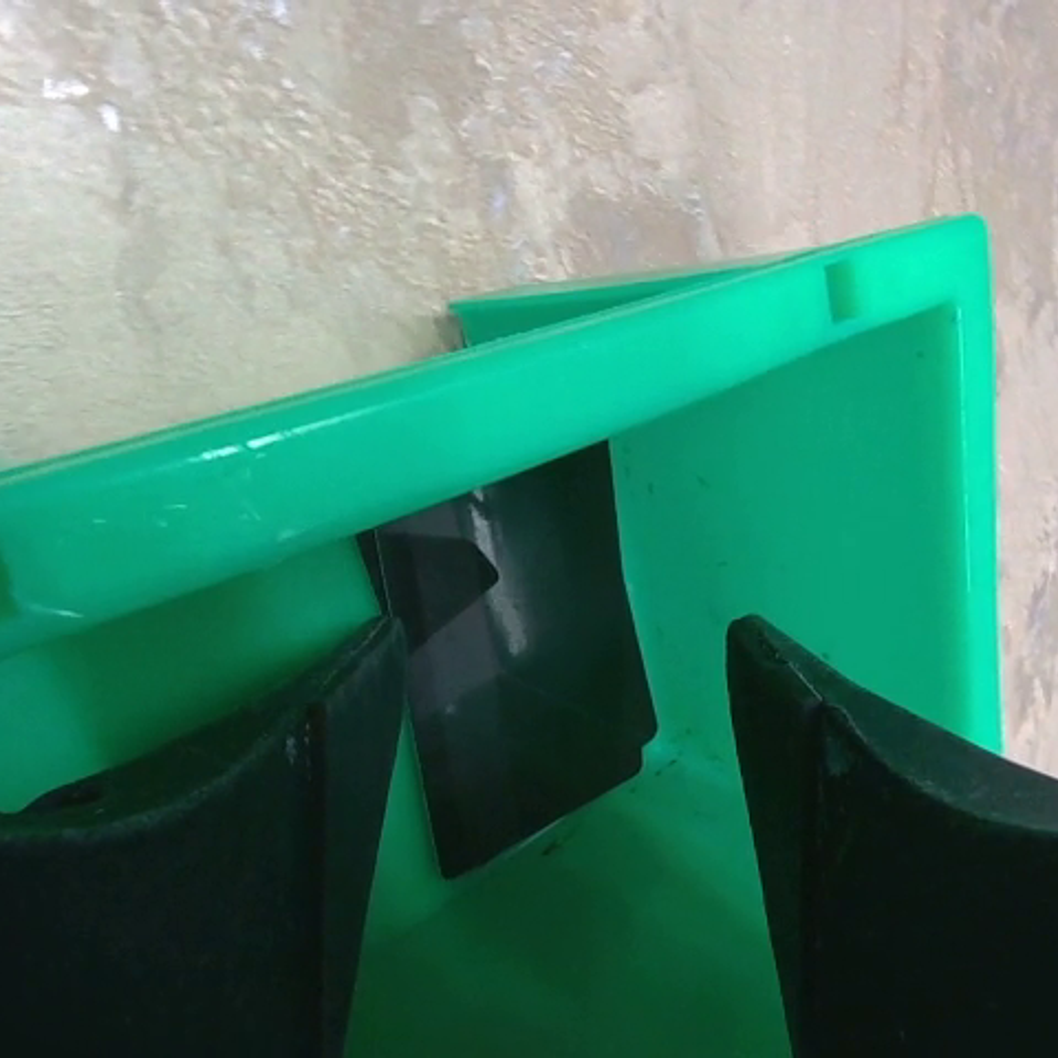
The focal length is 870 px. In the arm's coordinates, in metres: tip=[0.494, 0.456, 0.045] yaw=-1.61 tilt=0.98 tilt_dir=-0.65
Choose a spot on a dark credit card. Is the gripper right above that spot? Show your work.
Dark credit card: at (523, 662)
Spot straight below the gripper: (507, 616)
Gap right in the picture ≈ 0.004 m
Gap up in the picture ≈ -0.010 m
Picture right, in the arm's axes = (cos(yaw), sin(yaw)) = (cos(-1.61), sin(-1.61)) = (-0.039, -0.999)
Picture up, in the arm's axes = (-sin(yaw), cos(yaw)) = (0.999, -0.039)
Move = gap right * picture right + gap up * picture up = 0.004 * (-0.039, -0.999) + (-0.010) * (0.999, -0.039) = (-0.010, -0.004) m
Target = tip + move = (0.494, 0.456) + (-0.010, -0.004) = (0.484, 0.452) m
Length of the move = sqrt((-0.010)^2 + (-0.004)^2) = 0.011 m
Lined up (within 0.02 m)? 0.011 < 0.02, so yes
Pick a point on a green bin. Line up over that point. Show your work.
Green bin: at (887, 486)
Spot straight below the gripper: (507, 616)
Gap right in the picture ≈ 0.029 m
Gap up in the picture ≈ 0.027 m
Picture right, in the arm's axes = (cos(yaw), sin(yaw)) = (cos(-1.61), sin(-1.61)) = (-0.039, -0.999)
Picture up, in the arm's axes = (-sin(yaw), cos(yaw)) = (0.999, -0.039)
Move = gap right * picture right + gap up * picture up = 0.029 * (-0.039, -0.999) + 0.027 * (0.999, -0.039) = (0.026, -0.030) m
Target = tip + move = (0.494, 0.456) + (0.026, -0.030) = (0.520, 0.426) m
Length of the move = sqrt(0.026^2 + (-0.030)^2) = 0.040 m
Lined up before the move (within 0.02 m)? 0.040 >= 0.02, so no
